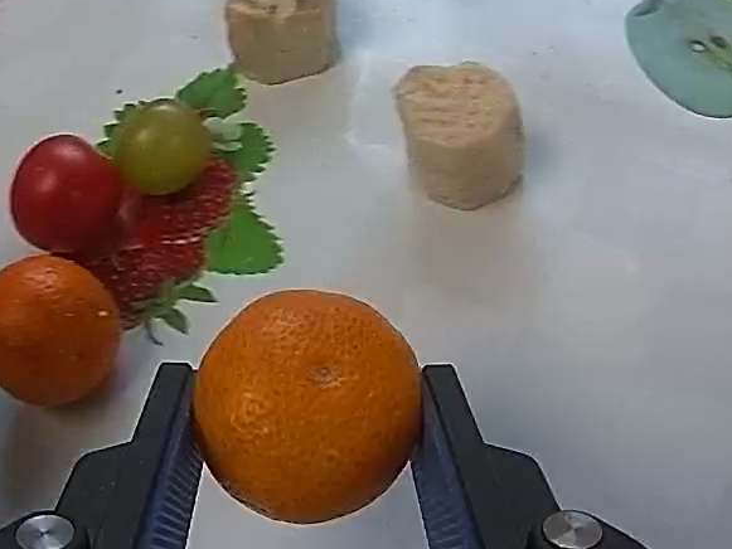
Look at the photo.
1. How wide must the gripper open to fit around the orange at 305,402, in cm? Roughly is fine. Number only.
3
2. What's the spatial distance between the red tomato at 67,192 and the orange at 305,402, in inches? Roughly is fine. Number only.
5
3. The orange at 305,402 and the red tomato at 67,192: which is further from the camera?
red tomato
